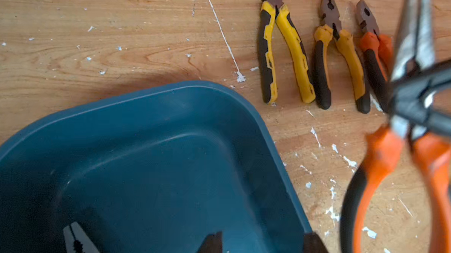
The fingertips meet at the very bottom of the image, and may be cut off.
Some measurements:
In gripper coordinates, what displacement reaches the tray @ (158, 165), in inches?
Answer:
It's 3.2 in left, 2.0 in down and 4.0 in forward in the gripper's frame.
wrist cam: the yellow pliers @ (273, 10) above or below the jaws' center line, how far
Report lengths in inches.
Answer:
1.7 in up in the tool frame.
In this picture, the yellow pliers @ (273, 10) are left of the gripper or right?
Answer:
Right, judging by the image.
